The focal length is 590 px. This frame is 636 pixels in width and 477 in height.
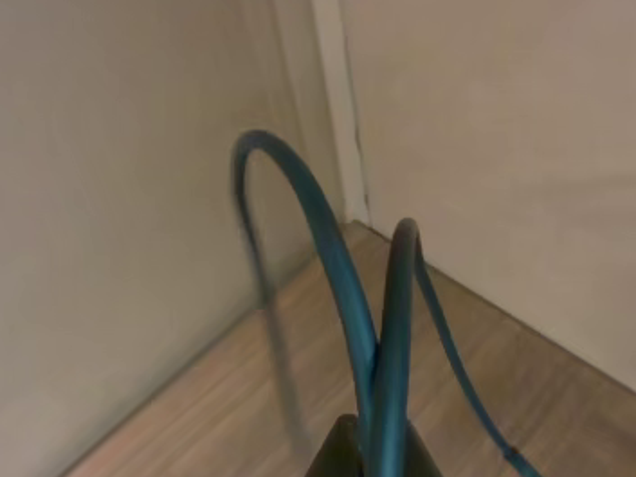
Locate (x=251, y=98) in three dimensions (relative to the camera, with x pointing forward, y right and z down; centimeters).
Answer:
(44.8, -4.9, -10.7)

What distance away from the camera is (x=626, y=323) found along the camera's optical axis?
0.406 meters

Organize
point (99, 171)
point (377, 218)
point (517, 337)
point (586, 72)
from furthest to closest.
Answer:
point (377, 218) > point (517, 337) > point (99, 171) > point (586, 72)

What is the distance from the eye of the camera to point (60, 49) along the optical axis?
1.092ft

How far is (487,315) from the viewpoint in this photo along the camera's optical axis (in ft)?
1.688

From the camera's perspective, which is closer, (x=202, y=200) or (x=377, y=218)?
(x=202, y=200)

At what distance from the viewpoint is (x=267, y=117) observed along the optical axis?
0.469 metres

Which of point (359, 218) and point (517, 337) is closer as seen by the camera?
point (517, 337)

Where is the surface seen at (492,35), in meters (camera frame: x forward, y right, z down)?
(0.339, 0.105, -0.122)

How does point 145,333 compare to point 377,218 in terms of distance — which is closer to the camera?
point 145,333

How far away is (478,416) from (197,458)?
0.744ft

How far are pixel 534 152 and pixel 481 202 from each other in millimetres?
80

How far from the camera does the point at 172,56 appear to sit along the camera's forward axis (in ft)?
1.259

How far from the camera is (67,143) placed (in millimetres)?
364

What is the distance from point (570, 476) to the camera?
0.418 m

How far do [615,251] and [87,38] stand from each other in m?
0.350

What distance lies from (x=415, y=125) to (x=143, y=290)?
247mm

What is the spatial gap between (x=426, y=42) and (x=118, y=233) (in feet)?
0.821

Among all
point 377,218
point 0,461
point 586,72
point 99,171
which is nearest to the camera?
point 586,72

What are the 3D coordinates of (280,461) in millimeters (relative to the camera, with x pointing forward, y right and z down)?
(465, -28, 175)

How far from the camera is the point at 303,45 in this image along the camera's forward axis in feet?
1.499

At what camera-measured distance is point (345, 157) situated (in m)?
0.547

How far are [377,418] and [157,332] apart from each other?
0.451 metres
